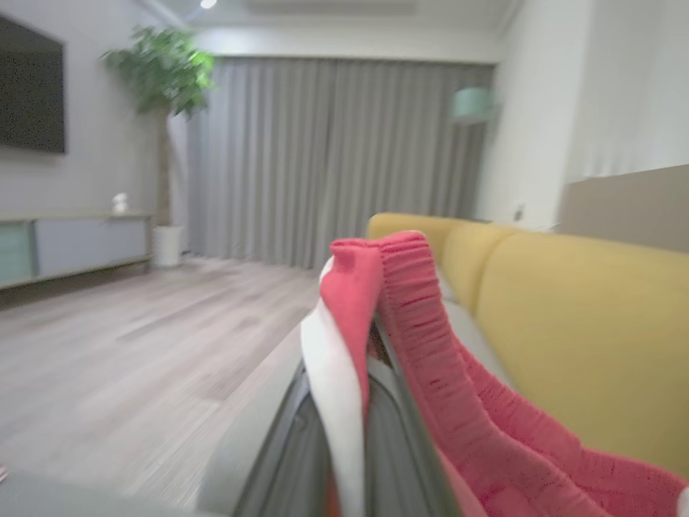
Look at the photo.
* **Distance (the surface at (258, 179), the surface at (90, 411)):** 2.9 m
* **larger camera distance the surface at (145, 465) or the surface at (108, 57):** The surface at (108, 57)
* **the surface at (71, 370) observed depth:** 1.3 m
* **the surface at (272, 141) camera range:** 3.6 m
